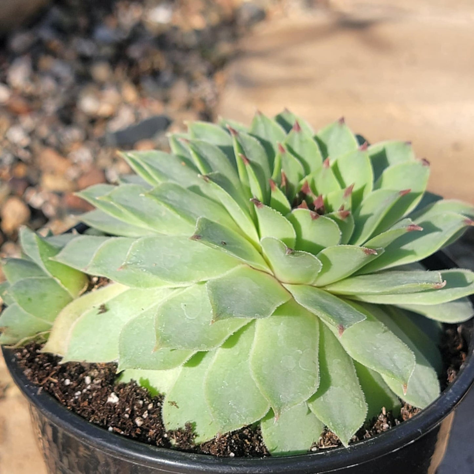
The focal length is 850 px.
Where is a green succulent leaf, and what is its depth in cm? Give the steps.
Pixel: (337, 389)
Opposite edges: (323, 324), (347, 444)
Apparent size = sqrt((347 - 323)^2 + (444 - 324)^2) = 122 px
Real size ≈ 3.7 cm
Depth = focal length * real size / apparent size = 850 * 3.7 / 122 = 25.8 cm
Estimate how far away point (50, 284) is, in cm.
29.2
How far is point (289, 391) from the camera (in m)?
0.246
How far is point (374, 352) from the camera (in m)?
0.259
